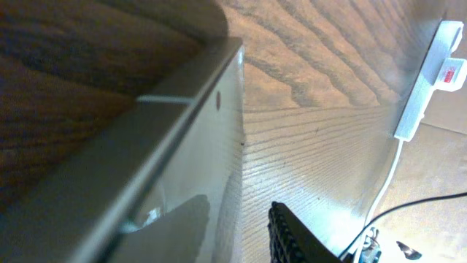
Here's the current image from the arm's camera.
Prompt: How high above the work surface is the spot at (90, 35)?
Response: 0.0 centimeters

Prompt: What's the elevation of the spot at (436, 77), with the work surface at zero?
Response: 2.5 centimeters

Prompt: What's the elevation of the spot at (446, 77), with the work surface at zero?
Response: 3.6 centimeters

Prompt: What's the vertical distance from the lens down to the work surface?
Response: 6.3 centimeters

